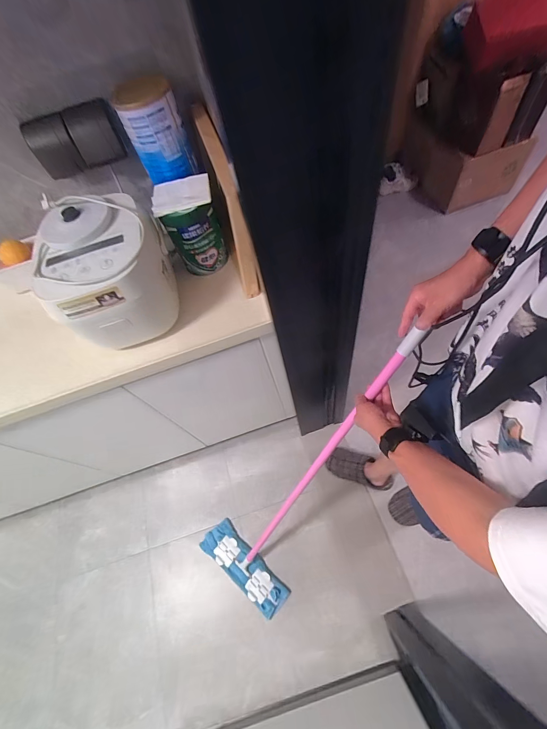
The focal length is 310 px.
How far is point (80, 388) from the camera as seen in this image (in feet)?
2.44

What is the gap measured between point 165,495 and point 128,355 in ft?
2.97

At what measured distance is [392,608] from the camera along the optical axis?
108.3cm

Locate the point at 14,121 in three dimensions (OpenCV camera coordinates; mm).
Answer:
(-582, -546, 703)

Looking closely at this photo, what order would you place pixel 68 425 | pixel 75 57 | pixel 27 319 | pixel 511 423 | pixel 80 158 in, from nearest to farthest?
pixel 511 423 < pixel 75 57 < pixel 80 158 < pixel 27 319 < pixel 68 425

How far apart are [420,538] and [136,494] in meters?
1.21

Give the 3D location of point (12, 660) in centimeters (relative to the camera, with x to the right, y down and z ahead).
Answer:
(-103.5, 117.4, 124.0)

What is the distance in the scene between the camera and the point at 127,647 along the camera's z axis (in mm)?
1181

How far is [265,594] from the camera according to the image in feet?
3.76

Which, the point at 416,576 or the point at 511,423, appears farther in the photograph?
the point at 416,576

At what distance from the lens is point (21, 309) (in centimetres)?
90.2

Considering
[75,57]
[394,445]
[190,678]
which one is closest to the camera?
[394,445]

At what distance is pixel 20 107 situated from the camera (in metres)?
0.69

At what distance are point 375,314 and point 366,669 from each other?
4.747ft

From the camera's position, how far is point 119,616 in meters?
1.24

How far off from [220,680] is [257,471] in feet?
2.26

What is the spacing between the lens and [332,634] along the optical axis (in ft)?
3.54

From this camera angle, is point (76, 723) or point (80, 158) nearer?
point (80, 158)

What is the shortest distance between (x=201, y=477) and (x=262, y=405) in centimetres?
45.5

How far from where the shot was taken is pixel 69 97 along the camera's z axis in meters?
0.73

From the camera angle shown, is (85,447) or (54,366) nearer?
(54,366)

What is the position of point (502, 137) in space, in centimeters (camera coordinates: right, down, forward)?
(116.8, -116.0, 159.4)

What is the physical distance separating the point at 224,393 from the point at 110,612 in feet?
3.25
